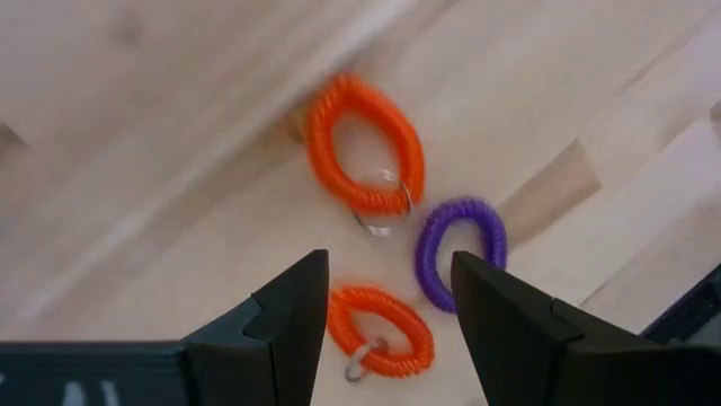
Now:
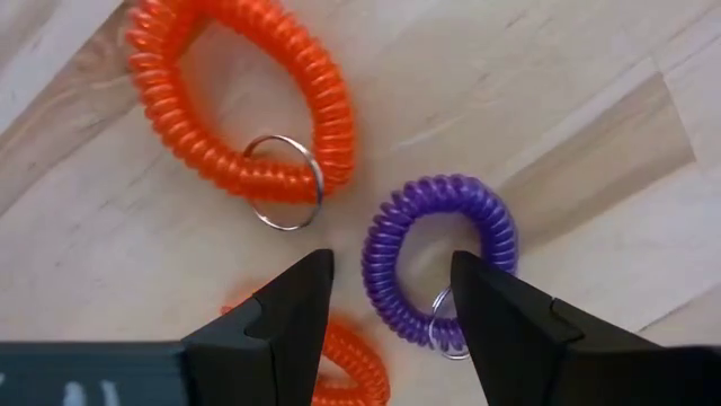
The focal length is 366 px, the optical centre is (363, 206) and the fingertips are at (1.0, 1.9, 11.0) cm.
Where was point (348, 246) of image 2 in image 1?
[408, 245]
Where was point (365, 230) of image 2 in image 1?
[416, 235]
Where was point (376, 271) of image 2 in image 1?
[423, 262]
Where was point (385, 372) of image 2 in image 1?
[432, 338]
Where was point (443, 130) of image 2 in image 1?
[466, 172]
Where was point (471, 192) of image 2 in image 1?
[480, 209]
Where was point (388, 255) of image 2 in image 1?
[430, 251]
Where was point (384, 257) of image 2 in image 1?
[428, 253]
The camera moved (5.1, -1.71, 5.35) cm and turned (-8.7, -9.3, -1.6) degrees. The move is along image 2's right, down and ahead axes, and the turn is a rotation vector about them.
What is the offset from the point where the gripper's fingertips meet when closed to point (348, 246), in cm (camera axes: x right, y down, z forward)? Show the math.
Same point in image 1: (408, 245)
Lens distortion: small
With the camera's turn undone = (408, 245) rotated by (8.7, 9.3, 1.6) degrees = (469, 192)
Disparity in x = 469 - 348 = 121 px
Pixels from centre = 469 - 363 = 106 px
Depth = (focal length * move right - pixels from centre * move ahead) / disparity = (366 * 5.1 - 106 * 5.35) / 121 = (1866.6 - 567.1) / 121 = 1299.5 / 121 = 10.7 cm
Right of the camera = (x - centre x) * depth / focal length = (348 - 363) * 10.7 / 366 = -0.4 cm
Down from the camera = (y - centre y) * depth / focal length = (246 - 206) * 10.7 / 366 = 1.2 cm
From the fingertips = (right, down, depth) - fingertips = (-0.4, 1.2, 10.7) - (1.0, 1.9, 11.0) = (-1.4, -0.7, -0.3) cm
Between the fingers? yes
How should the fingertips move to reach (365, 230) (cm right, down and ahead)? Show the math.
Same point in image 1: (416, 235)
Lens distortion: small
With the camera's turn undone = (416, 235) rotated by (8.7, 9.3, 1.6) degrees = (479, 182)
Disparity in x = 479 - 365 = 114 px
Pixels from centre = 479 - 363 = 116 px
Depth = (focal length * move right - pixels from centre * move ahead) / disparity = (366 * 5.1 - 116 * 5.35) / 114 = (1866.6 - 620.6) / 114 = 1246 / 114 = 10.9 cm
Right of the camera = (x - centre x) * depth / focal length = (365 - 363) * 10.9 / 366 = 0.1 cm
Down from the camera = (y - centre y) * depth / focal length = (230 - 206) * 10.9 / 366 = 0.7 cm
From the fingertips = (right, down, depth) - fingertips = (0.1, 0.7, 10.9) - (1.0, 1.9, 11.0) = (-0.9, -1.2, -0.1) cm
Between the fingers? maybe
